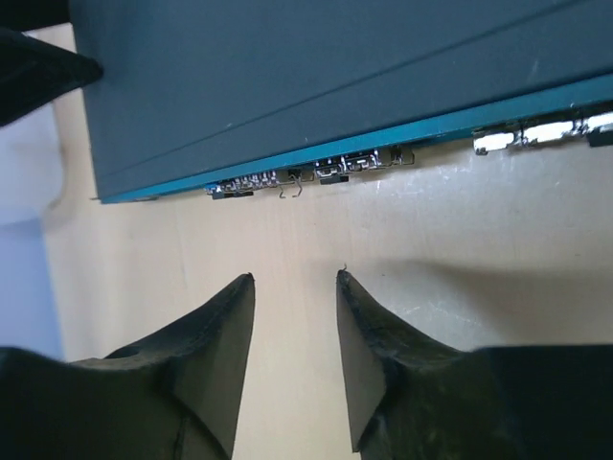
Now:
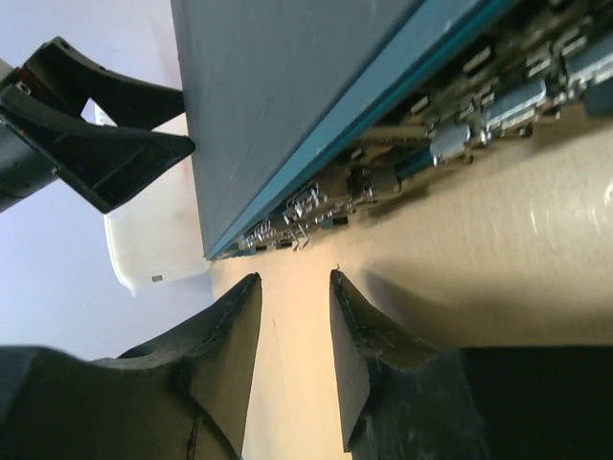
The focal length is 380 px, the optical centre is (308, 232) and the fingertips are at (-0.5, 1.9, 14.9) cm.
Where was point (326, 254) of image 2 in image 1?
[301, 211]
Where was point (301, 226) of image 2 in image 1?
[296, 178]
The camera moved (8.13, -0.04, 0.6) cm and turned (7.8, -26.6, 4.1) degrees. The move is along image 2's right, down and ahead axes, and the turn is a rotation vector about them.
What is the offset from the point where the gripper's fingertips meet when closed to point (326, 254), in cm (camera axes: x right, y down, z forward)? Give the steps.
Same point in image 1: (301, 211)
Lens distortion: small
Corrected for the turn = (301, 211) rotated by (-7.8, 26.6, -4.1) degrees = (490, 258)
Shift in x = 490 − 326 = 164 px
Pixels from centre = 490 − 308 = 182 px
Depth = (focal length × move right − pixels from centre × move ahead) ÷ shift = (380 × 8.13 − 182 × 0.6) ÷ 164 = (3089.4 − 109.2) ÷ 164 = 2980.2 ÷ 164 = 18.2 cm
Right of the camera = (x − centre x) × depth ÷ focal length = (326 − 308) × 18.2 ÷ 380 = 0.9 cm
Down from the camera = (y − centre y) × depth ÷ focal length = (254 − 232) × 18.2 ÷ 380 = 1.1 cm
From the fingertips = (right, down, depth) − fingertips = (0.9, 1.1, 18.2) − (-0.5, 1.9, 14.9) = (1.4, -0.8, 3.3) cm
Is that point where the fingertips would close? no
